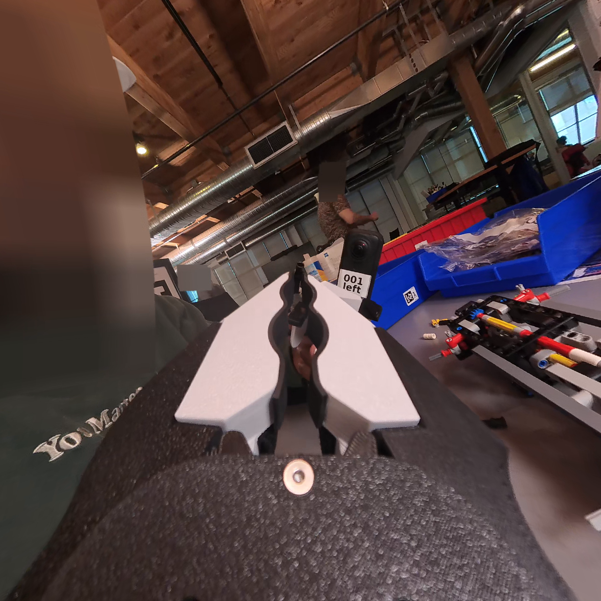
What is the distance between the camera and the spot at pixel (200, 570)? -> 0.039 m
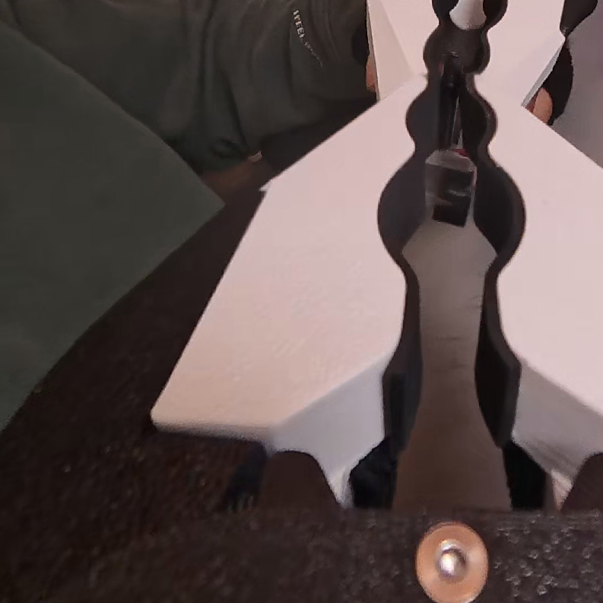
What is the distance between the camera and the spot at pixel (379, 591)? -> 0.056 m
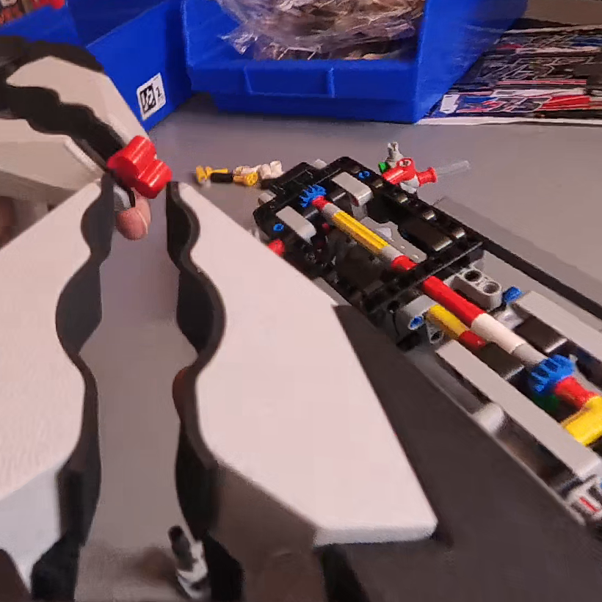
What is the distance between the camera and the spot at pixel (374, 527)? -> 0.071 m
